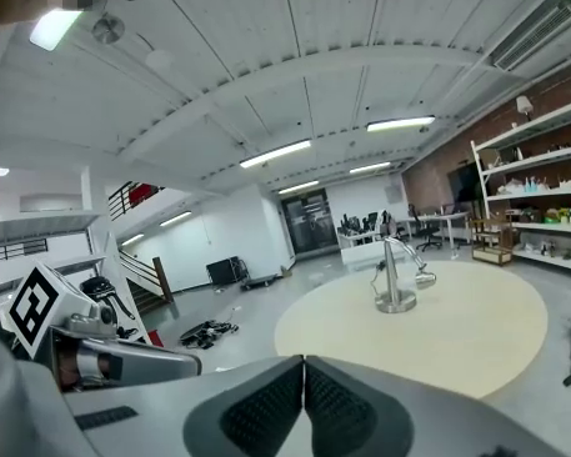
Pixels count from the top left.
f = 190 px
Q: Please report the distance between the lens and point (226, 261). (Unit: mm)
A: 5121 mm.
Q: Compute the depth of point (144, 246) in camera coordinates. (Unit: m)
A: 5.662 m.
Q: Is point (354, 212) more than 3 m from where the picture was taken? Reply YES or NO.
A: YES.
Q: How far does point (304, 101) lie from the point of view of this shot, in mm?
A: 2592 mm.
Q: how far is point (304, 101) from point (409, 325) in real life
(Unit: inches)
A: 120.2 in.
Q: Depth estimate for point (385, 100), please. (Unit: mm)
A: 2709 mm.
